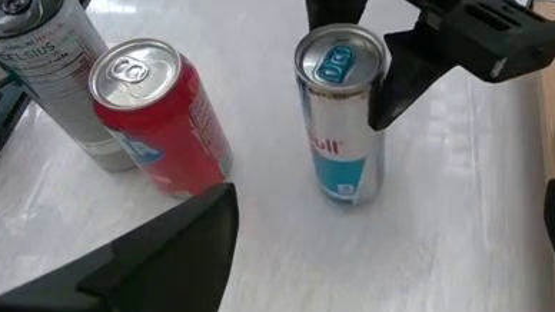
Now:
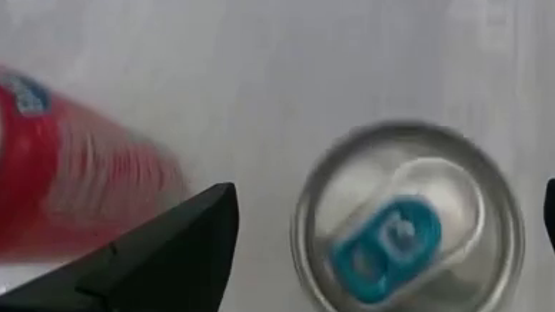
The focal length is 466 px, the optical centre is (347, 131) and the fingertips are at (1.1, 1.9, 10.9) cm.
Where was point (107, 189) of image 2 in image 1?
[207, 124]
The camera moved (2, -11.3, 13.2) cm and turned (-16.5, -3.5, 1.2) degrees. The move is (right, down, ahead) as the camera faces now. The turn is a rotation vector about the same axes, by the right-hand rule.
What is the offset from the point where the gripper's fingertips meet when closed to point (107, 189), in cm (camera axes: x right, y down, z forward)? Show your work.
In image 1: (207, 124)
Lens distortion: small
Without the rotation = (207, 124) rotated by (16.5, 3.5, -1.2) degrees = (230, -11)
Shift in y = -11 - 189 = -200 px
Pixels from centre = -11 - 131 = -142 px
Depth = (focal length * move down - pixels from centre * move ahead) / shift = (466 * (-11.3) - (-142) * 13.2) / (-200) = (-5265.8 - (-1874.4)) / (-200) = -3391.4 / (-200) = 17.0 cm
Right of the camera = (x - centre x) * depth / focal length = (107 - 347) * 17.0 / 466 = -8.8 cm
Down from the camera = (y - centre y) * depth / focal length = (189 - 131) * 17.0 / 466 = 2.1 cm
From the fingertips = (right, down, depth) - fingertips = (-8.8, 2.1, 17.0) - (1.1, 1.9, 10.9) = (-9.9, 0.2, 6.1) cm
Would closing now pinch that exact spot? no
